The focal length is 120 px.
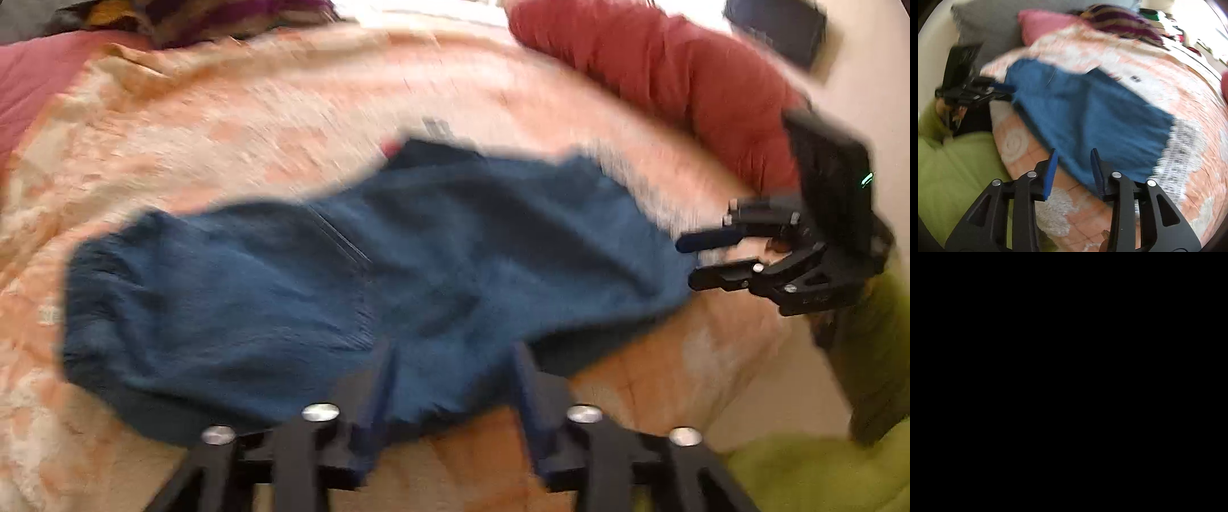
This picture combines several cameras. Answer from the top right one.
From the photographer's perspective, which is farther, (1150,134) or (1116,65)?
(1116,65)

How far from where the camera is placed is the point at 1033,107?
228 mm

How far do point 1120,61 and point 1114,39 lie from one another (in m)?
0.238

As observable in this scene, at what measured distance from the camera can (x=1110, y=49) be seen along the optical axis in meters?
0.461

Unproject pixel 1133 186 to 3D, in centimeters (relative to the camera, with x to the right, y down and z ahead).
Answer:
(4.1, 4.2, 6.5)

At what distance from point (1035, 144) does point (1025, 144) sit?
0.021m

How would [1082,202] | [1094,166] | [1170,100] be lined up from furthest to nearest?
[1170,100] > [1082,202] > [1094,166]

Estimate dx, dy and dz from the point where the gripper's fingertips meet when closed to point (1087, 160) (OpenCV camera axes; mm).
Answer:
(19, 12, 25)

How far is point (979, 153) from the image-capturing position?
187 millimetres

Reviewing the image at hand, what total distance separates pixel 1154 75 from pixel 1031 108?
15.27 inches

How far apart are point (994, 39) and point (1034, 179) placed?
828 millimetres

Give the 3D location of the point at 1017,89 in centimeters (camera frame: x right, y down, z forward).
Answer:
(-13.2, -8.3, 26.1)

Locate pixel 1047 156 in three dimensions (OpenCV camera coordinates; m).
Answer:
(-0.038, 0.048, 0.171)

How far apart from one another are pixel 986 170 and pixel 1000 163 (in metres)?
0.036

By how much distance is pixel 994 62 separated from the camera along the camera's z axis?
0.475 meters

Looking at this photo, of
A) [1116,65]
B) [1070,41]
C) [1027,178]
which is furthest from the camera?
[1070,41]

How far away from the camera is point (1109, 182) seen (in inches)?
2.81

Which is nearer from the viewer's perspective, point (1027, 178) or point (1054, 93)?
point (1027, 178)

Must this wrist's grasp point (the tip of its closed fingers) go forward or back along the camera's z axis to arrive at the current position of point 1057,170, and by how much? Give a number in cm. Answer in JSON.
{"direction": "forward", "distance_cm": 2.7}

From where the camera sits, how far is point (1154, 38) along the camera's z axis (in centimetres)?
50.8

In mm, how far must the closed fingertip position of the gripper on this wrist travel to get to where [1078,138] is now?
48

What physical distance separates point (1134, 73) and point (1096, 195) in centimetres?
35.5

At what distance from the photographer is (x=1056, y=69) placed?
0.319 metres

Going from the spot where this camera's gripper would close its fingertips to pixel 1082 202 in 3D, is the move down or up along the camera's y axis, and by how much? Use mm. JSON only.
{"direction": "down", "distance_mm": 63}

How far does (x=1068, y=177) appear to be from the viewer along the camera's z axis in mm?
149

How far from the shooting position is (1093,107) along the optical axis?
0.215m

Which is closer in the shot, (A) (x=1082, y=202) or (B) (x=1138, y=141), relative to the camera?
(A) (x=1082, y=202)
